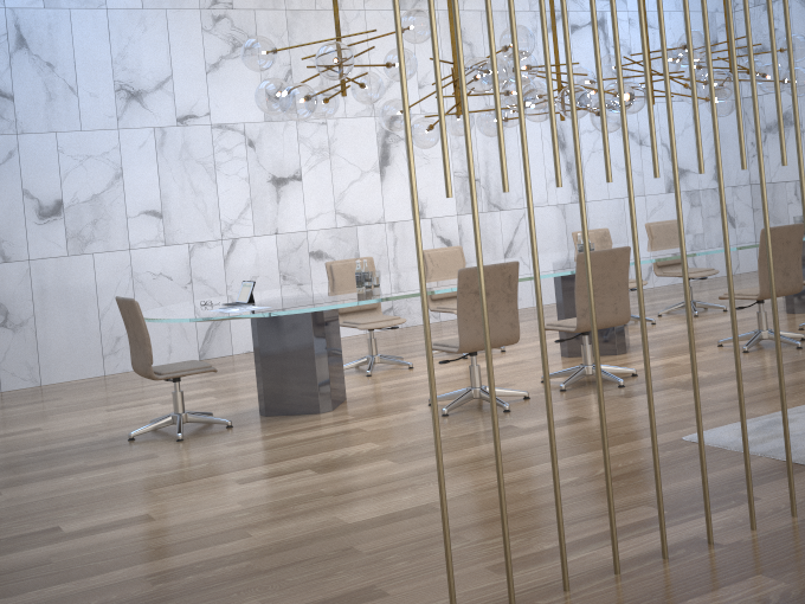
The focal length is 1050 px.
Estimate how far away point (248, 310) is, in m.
7.198
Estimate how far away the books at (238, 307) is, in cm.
729.5
